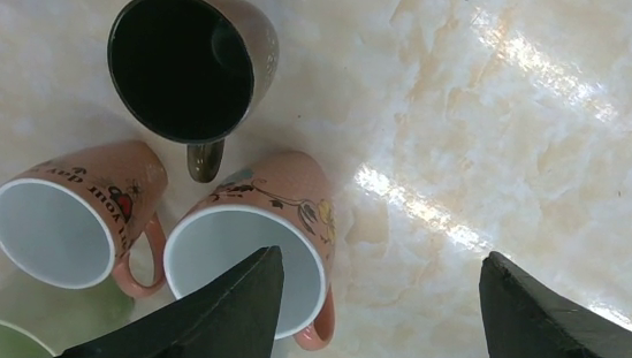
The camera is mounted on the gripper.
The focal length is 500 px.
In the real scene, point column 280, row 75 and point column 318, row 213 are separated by 0.100 m, point to point.
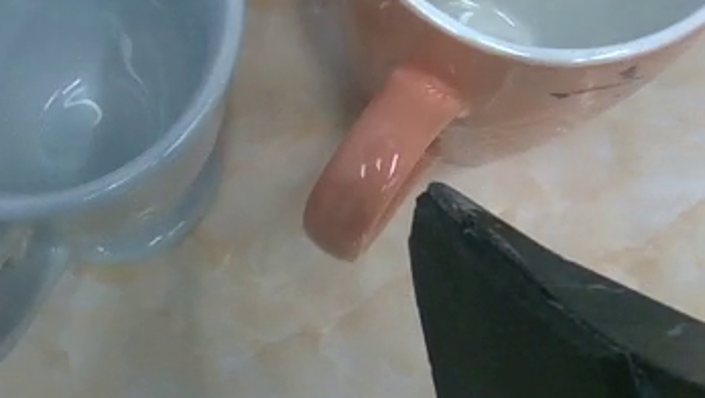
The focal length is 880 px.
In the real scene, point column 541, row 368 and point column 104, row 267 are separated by 0.171 m, point to point.
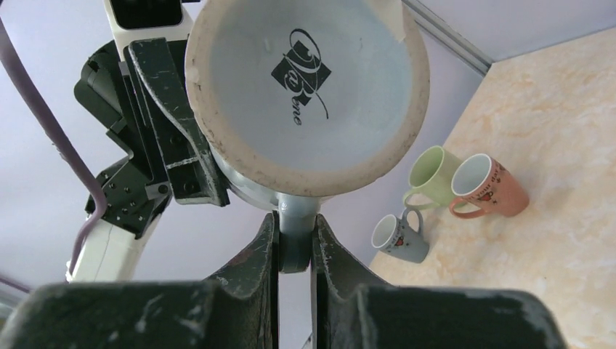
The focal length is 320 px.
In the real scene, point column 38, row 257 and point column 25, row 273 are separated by 0.045 m, point to point.
